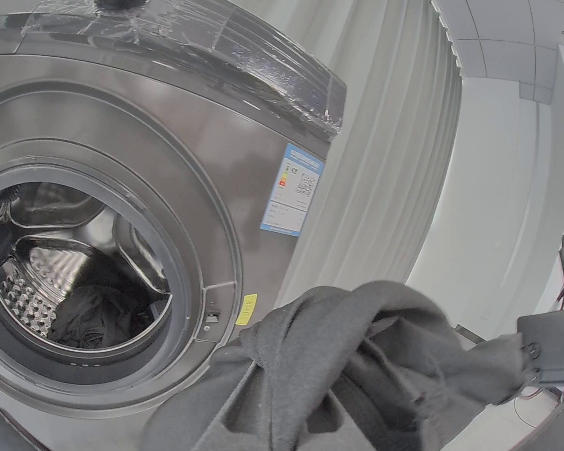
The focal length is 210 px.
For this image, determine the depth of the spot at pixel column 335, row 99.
about 9.9 in
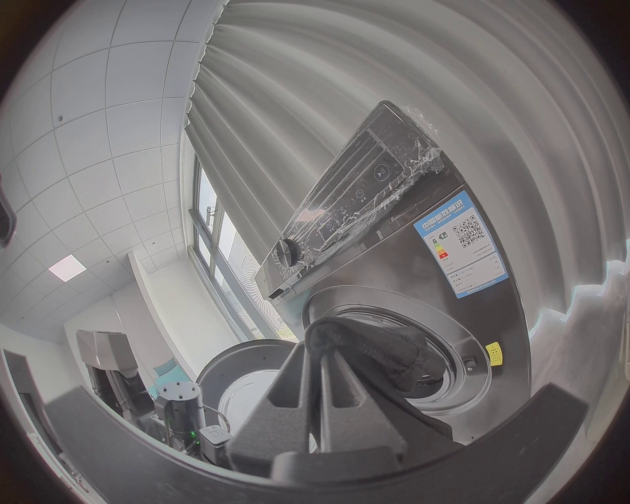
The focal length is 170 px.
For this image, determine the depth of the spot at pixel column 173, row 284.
about 117.4 in
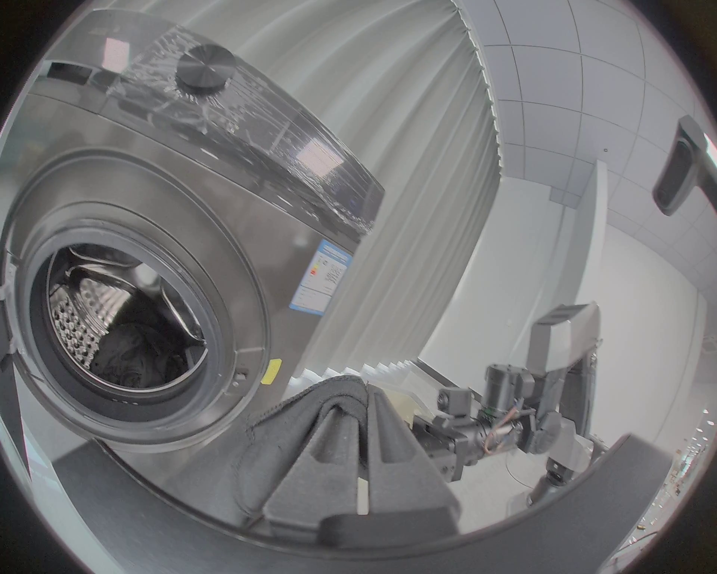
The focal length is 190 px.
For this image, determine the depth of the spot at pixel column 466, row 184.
about 55.6 in
